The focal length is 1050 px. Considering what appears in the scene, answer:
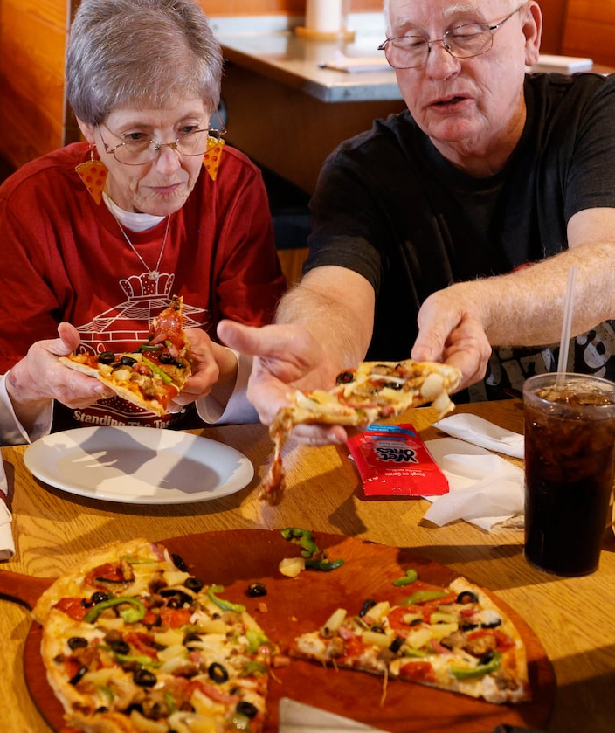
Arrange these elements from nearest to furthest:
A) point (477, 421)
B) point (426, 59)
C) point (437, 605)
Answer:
point (437, 605)
point (477, 421)
point (426, 59)

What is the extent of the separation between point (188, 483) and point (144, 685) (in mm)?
517

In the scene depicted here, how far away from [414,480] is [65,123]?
2.01m

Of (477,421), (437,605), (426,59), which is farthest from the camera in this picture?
(426,59)

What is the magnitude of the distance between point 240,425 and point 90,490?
1.22 feet

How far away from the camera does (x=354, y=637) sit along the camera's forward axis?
1181mm

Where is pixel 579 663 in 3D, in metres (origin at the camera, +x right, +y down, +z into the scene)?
(0.30, 0.33, 1.17)

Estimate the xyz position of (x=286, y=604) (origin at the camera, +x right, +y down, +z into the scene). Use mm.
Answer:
(-25, 284, 1266)

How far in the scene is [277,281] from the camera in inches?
84.9

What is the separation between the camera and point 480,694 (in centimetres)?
111

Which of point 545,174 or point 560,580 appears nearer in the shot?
point 560,580

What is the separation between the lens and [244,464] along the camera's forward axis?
1588 mm

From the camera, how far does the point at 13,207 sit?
1.96 metres

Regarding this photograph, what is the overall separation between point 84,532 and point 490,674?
1.91ft

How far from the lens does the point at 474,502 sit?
4.79 ft

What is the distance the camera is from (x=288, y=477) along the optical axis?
1574mm

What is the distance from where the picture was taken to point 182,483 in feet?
5.15

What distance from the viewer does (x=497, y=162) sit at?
218 cm

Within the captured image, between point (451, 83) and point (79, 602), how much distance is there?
50.4 inches

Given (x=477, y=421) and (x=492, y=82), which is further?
(x=492, y=82)

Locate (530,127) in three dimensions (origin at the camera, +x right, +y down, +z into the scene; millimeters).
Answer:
(460, -492, 2162)

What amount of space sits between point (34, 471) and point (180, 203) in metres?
0.66

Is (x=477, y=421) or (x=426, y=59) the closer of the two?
(x=477, y=421)
